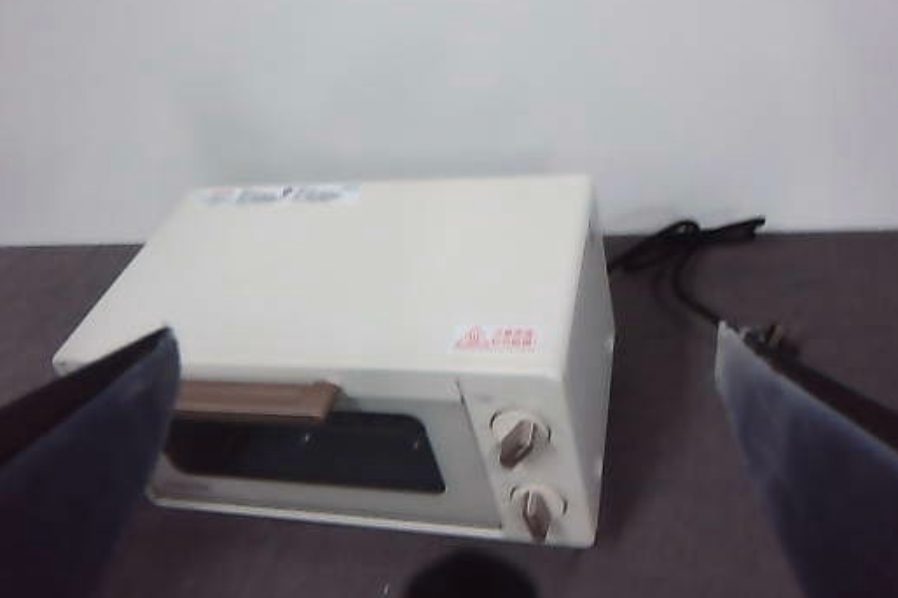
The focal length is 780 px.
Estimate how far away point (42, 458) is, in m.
0.09
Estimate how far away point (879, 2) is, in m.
0.66
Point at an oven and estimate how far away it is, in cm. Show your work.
Pixel: (378, 271)
Opposite edges: (318, 521), (349, 182)
Apparent span = √((349 - 318)² + (521 - 182)²) = 340 px
Actual span ≈ 26.6 cm
Distance = focal length · actual span / apparent span = 780 · 26.6 / 340 = 61.0 cm
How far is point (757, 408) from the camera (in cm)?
12.0
